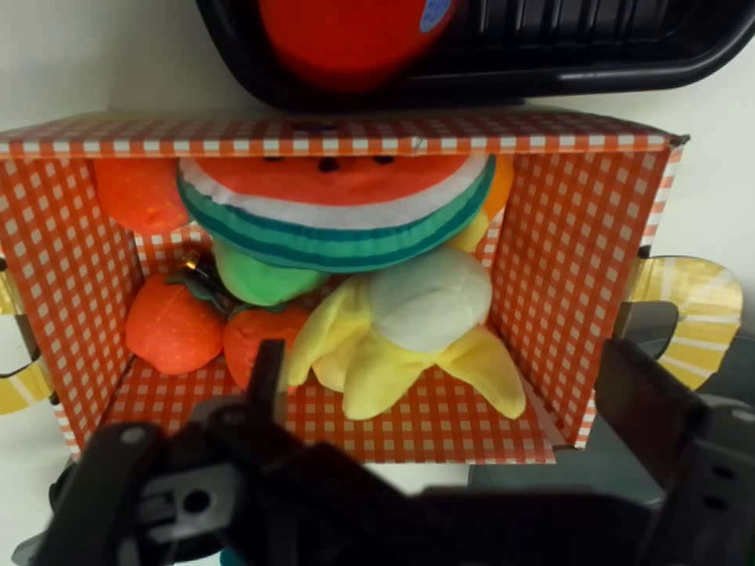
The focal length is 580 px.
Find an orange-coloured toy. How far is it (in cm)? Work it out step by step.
Location: (173, 323)
Edges: (133, 301), (213, 358)
Size in the image = √((213 - 133)² + (358 - 301)²) = 98 px
True size ≈ 5.3 cm
Depth = focal length × true size / size in the image = 580 × 5.3 / 98 = 31.4 cm
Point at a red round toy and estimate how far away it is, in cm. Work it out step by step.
Location: (344, 42)
Edges: (272, 45), (429, 45)
Size in the image = 429 - 272 = 157 px
True size ≈ 6.3 cm
Depth = focal length × true size / size in the image = 580 × 6.3 / 157 = 23.3 cm
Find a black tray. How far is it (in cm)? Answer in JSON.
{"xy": [523, 48], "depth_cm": 27.7}
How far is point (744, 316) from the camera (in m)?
0.389
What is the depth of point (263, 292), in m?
0.284
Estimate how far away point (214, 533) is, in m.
0.118
